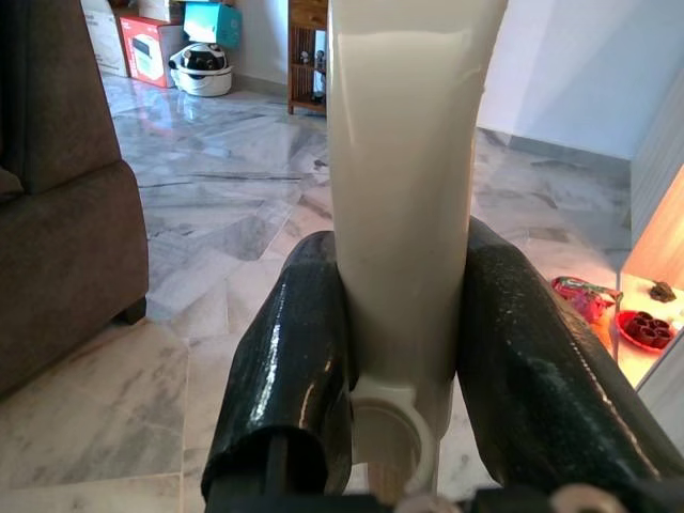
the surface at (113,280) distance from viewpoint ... 968 mm
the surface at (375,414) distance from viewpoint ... 70 mm
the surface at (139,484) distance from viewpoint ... 823 mm
